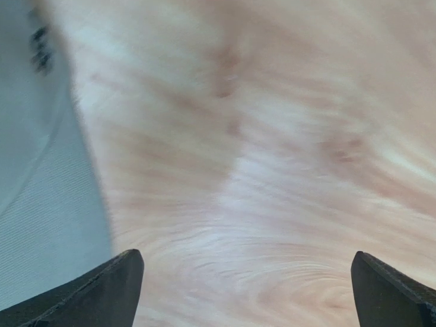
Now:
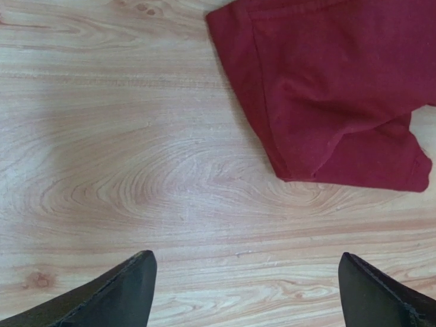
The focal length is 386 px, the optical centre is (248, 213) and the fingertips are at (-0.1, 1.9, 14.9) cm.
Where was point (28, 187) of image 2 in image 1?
[186, 259]
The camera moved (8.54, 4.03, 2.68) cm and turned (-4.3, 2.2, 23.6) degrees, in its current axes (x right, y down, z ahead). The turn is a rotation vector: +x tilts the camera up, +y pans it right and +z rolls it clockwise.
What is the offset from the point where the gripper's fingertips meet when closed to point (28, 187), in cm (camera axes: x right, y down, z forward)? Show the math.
Match in image 1: (186, 259)
Lens distortion: small
Without the rotation = (186, 259) rotated by (4.3, -2.2, -23.6) degrees = (189, 255)
Parallax in x = 189 − 28 = 161 px
Pixels from centre = 189 − 248 = -59 px
Depth = (focal length × move right − pixels from centre × move ahead) ÷ parallax = (386 × 8.54 − (-59) × 2.68) ÷ 161 = (3296.44 − (-158.12)) ÷ 161 = 3454.56 ÷ 161 = 21.5 cm
Right of the camera ≈ -12.4 cm
Down from the camera ≈ -1.5 cm
Offset = (right, down, depth) − fingertips = (-12.4, -1.5, 21.5) − (-0.1, 1.9, 14.9) = (-12.3, -3.4, 6.6) cm
Would closing now pinch that exact spot? no
